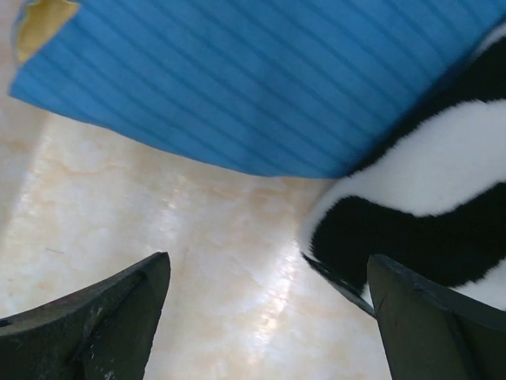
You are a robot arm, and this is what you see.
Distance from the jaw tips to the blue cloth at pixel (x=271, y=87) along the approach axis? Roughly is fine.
Around 9 cm

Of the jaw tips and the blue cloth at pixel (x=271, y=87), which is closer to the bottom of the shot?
The jaw tips

